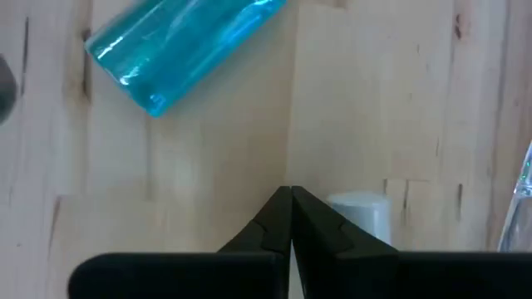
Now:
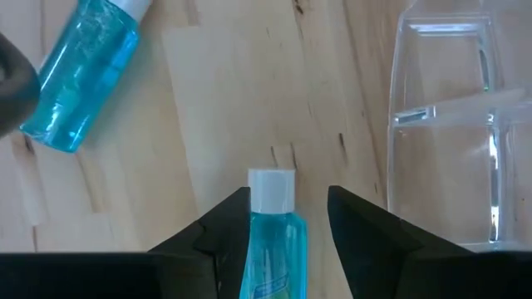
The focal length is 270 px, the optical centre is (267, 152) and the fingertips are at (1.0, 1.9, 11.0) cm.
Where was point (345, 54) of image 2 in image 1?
[490, 97]
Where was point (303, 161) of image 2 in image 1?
[413, 203]
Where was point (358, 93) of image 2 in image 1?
[490, 145]
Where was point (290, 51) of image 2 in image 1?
[435, 75]
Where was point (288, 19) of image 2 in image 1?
[444, 40]
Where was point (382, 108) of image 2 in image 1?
[511, 169]
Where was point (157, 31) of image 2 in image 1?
[295, 2]
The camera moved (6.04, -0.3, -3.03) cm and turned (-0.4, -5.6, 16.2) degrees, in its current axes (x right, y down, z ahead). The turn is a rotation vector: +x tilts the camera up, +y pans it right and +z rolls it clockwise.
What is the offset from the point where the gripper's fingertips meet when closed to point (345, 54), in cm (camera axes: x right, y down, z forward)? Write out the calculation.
In image 1: (490, 97)
Lens distortion: small
Without the rotation = (490, 97) rotated by (0.4, 5.6, -16.2) degrees = (511, 21)
Disparity in x = 511 - 345 = 166 px
Pixels from centre = 511 - 267 = 244 px
Depth = (focal length * move right - pixels from centre * move ahead) / disparity = (270 * 6.04 - 244 * (-3.03)) / 166 = (1630.8 - (-739.32)) / 166 = 2370.12 / 166 = 14.3 cm
Right of the camera = (x - centre x) * depth / focal length = (345 - 267) * 14.3 / 270 = 4.1 cm
Down from the camera = (y - centre y) * depth / focal length = (54 - 152) * 14.3 / 270 = -5.2 cm
Offset = (right, down, depth) - fingertips = (4.1, -5.2, 14.3) - (1.0, 1.9, 11.0) = (3.1, -7.1, 3.3) cm
Between the fingers? no
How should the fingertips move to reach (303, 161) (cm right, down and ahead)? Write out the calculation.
In image 1: (413, 203)
Lens distortion: small
Without the rotation = (413, 203) rotated by (0.4, 5.6, -16.2) degrees = (458, 155)
Disparity in x = 458 - 303 = 155 px
Pixels from centre = 458 - 267 = 191 px
Depth = (focal length * move right - pixels from centre * move ahead) / disparity = (270 * 6.04 - 191 * (-3.03)) / 155 = (1630.8 - (-578.73)) / 155 = 2209.53 / 155 = 14.3 cm
Right of the camera = (x - centre x) * depth / focal length = (303 - 267) * 14.3 / 270 = 1.9 cm
Down from the camera = (y - centre y) * depth / focal length = (161 - 152) * 14.3 / 270 = 0.5 cm
Offset = (right, down, depth) - fingertips = (1.9, 0.5, 14.3) - (1.0, 1.9, 11.0) = (0.9, -1.4, 3.3) cm
Between the fingers? no
